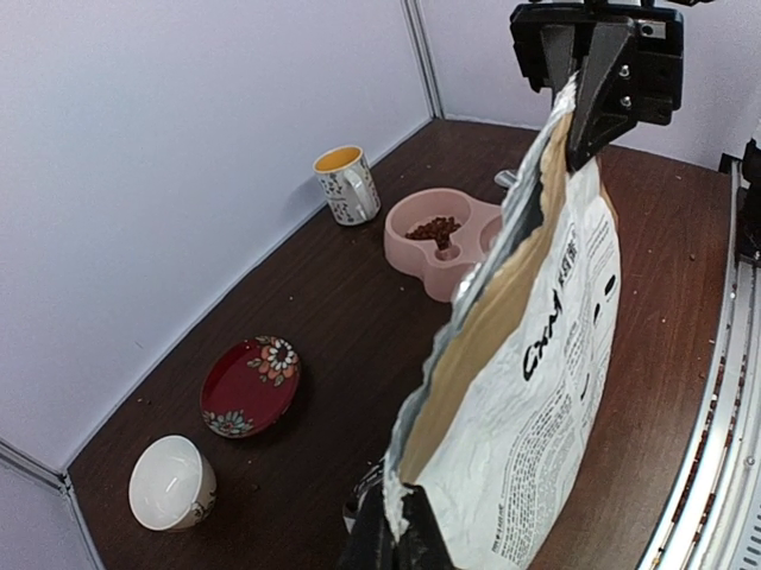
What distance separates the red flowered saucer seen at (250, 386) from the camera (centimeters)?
~51 cm
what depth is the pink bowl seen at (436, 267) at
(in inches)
~20 in
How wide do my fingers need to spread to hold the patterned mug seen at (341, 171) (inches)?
~3 in
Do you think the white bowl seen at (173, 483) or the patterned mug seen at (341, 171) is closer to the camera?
the white bowl
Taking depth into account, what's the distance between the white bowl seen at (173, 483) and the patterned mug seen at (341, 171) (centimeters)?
~51 cm
